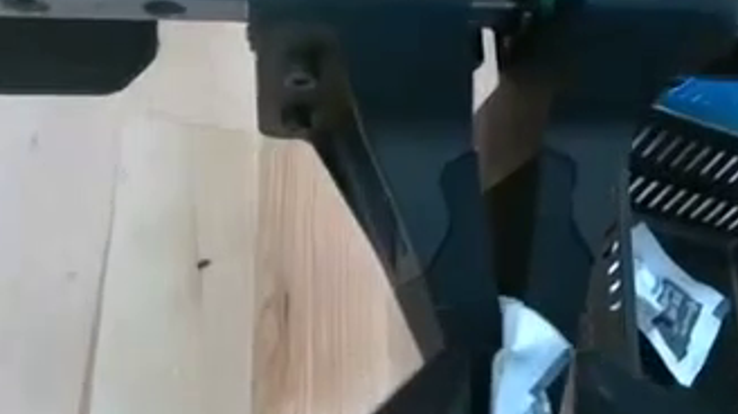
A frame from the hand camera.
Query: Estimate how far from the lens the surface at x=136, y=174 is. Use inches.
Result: 9.5 in
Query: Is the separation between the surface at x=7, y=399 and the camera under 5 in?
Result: No
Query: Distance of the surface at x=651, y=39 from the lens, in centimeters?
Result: 10.6 cm
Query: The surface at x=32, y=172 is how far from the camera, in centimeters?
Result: 23.2 cm
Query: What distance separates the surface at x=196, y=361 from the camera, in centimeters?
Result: 22.0 cm
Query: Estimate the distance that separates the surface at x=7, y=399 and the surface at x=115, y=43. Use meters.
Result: 0.118 m
